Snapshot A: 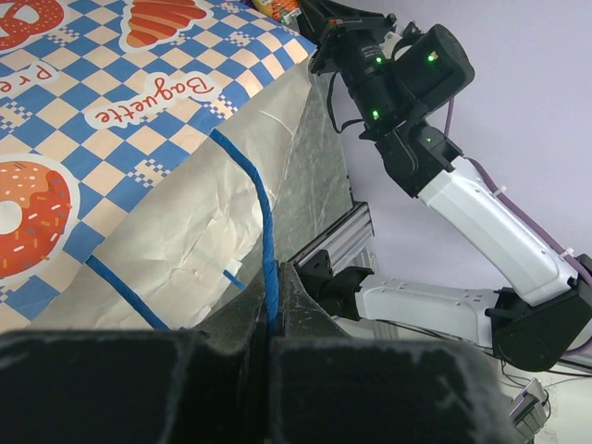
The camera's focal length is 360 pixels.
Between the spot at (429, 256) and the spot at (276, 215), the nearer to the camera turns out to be the spot at (276, 215).
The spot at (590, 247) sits 64.2 cm from the camera.
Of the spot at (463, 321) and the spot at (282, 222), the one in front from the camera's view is the spot at (463, 321).
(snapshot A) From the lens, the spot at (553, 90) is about 56.0 cm away.
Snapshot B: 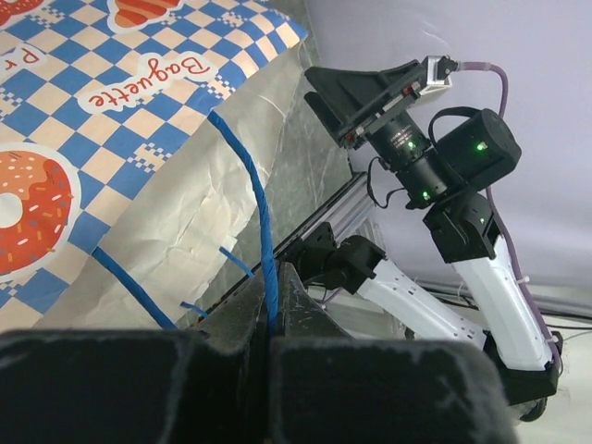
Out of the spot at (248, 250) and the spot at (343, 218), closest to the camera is the spot at (248, 250).
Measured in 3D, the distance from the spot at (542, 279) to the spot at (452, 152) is 55.6 cm.
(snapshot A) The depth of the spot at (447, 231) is 78.6 cm.
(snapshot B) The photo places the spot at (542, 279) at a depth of 77.1 cm.
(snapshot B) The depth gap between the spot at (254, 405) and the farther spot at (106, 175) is 7.0 cm.
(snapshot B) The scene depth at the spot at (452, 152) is 39.6 cm.
